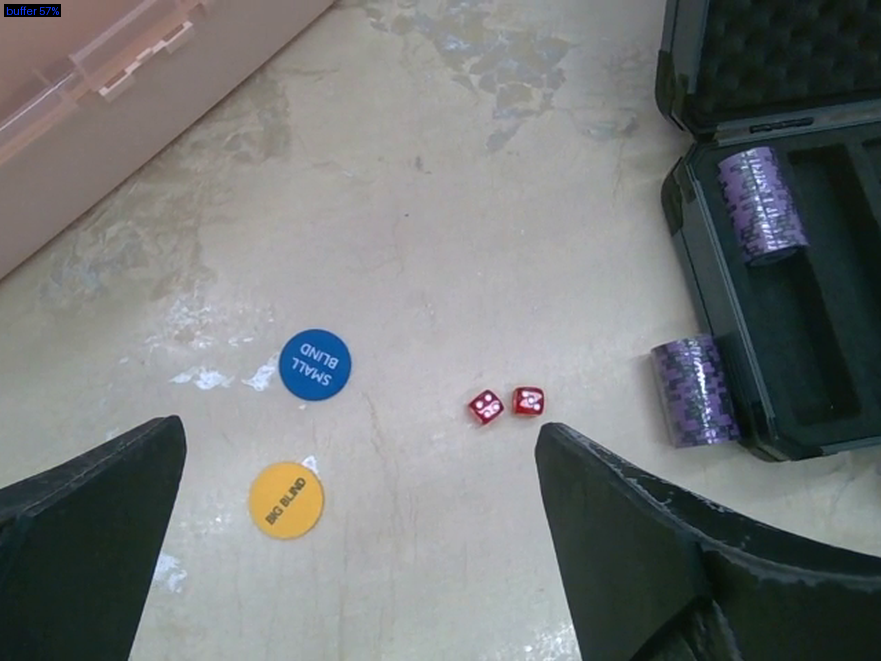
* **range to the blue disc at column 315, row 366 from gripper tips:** 260 millimetres
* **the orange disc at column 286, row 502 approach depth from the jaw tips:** 95 millimetres
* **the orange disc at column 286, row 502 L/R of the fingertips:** left
